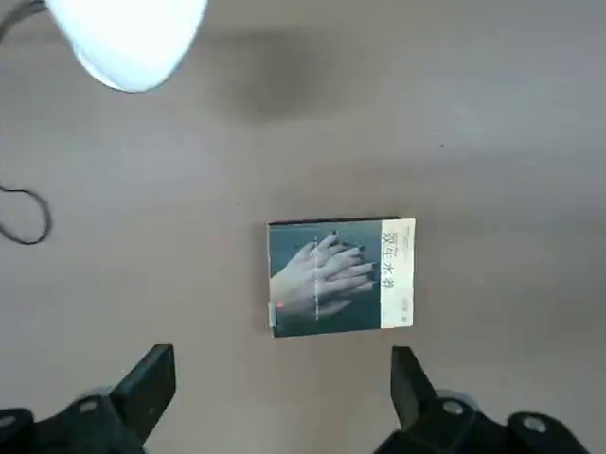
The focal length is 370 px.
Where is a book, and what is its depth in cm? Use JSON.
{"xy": [342, 273], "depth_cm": 52.5}
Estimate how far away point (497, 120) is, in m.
0.518
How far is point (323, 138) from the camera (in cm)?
51.0
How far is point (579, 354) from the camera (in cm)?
59.3
